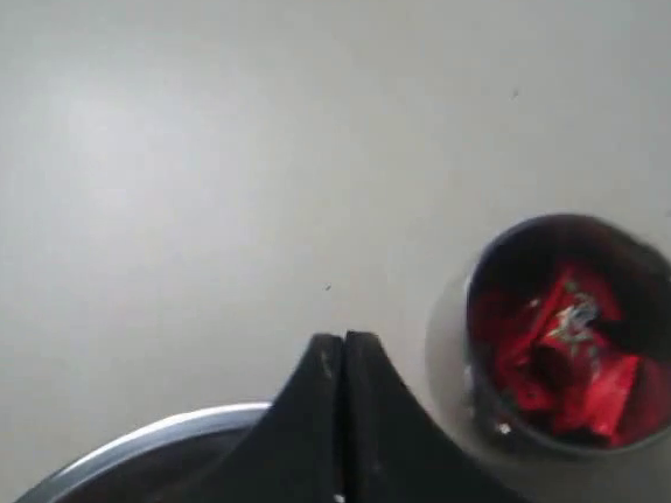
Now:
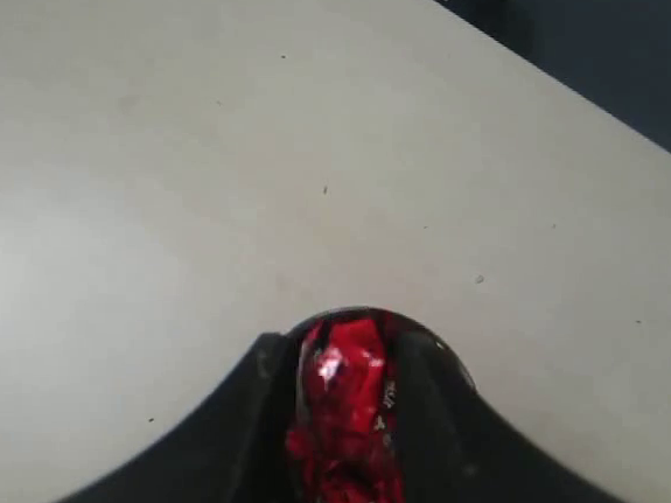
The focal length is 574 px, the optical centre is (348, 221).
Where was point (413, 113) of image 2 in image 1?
[617, 25]
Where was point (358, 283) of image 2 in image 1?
[537, 196]
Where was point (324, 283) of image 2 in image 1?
[502, 190]
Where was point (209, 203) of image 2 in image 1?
[393, 93]
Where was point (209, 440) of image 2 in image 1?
on the gripper
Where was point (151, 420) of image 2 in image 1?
[328, 289]
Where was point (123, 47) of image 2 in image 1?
out of view
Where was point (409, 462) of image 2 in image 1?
on the gripper
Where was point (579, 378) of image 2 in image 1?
out of view
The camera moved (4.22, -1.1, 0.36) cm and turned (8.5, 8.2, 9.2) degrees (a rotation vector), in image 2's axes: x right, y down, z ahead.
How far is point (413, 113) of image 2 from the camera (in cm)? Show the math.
Match in image 1: (617, 25)
Lens distortion: small
With the camera's turn undone = (617, 25) rotated by (-8.5, -8.2, -9.2) degrees = (489, 93)
Disparity in x = 489 − 413 = 76 px
Pixels from centre = 489 − 348 = 141 px
Depth = (focal length × move right − pixels from centre × move ahead) / disparity = (574 × 4.22 − 141 × 0.36) / 76 = (2422.28 − 50.76) / 76 = 2371.52 / 76 = 31.2 cm
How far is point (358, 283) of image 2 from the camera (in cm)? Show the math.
Match in image 1: (537, 196)
Lens distortion: small
With the camera's turn undone = (537, 196) rotated by (-8.5, -8.2, -9.2) degrees = (450, 258)
Disparity in x = 450 − 358 = 92 px
Pixels from centre = 450 − 348 = 102 px
Depth = (focal length × move right − pixels from centre × move ahead) / disparity = (574 × 4.22 − 102 × 0.36) / 92 = (2422.28 − 36.72) / 92 = 2385.56 / 92 = 25.9 cm
